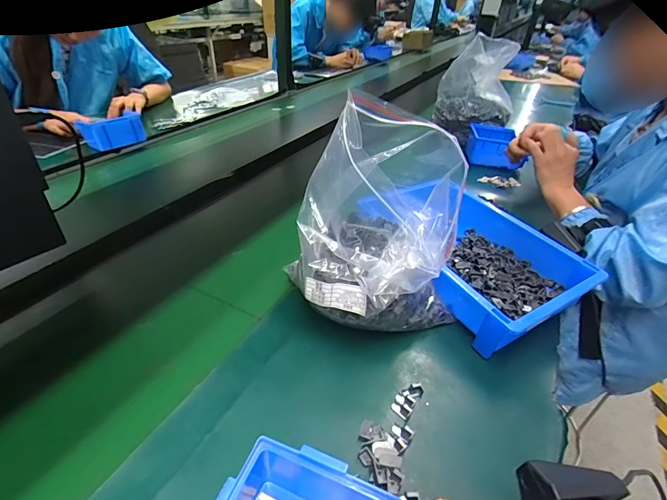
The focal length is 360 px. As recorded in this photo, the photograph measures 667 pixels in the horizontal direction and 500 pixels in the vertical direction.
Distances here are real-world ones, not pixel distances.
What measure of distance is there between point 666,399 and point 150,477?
168.4 cm

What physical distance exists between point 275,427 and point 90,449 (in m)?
0.171

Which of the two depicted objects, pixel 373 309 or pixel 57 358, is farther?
pixel 57 358

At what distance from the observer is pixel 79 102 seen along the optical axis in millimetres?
1150

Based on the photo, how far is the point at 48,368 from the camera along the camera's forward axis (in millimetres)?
541

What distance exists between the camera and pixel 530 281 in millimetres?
540

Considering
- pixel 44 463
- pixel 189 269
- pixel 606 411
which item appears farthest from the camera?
pixel 606 411

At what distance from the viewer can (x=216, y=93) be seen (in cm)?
133.4

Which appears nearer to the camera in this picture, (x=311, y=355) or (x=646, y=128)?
(x=311, y=355)

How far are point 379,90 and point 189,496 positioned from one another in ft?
8.226

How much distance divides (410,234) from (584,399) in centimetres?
63.9

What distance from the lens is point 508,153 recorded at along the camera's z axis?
81.7cm

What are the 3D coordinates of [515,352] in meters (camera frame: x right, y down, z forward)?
(0.230, 0.130, 0.460)

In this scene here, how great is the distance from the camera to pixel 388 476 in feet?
1.053

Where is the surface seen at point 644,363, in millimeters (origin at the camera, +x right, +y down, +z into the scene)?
(576, 211, 670)

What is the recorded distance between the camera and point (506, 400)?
408mm

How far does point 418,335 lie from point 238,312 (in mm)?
241

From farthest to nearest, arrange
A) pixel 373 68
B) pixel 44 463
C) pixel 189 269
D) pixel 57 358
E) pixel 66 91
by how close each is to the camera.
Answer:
pixel 373 68 → pixel 66 91 → pixel 189 269 → pixel 57 358 → pixel 44 463

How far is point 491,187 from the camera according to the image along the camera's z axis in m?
0.848

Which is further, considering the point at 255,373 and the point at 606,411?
the point at 606,411

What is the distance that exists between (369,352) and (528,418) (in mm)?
182

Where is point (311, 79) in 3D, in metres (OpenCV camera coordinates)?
(-0.105, -0.811, 1.719)

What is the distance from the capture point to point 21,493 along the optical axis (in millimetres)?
312
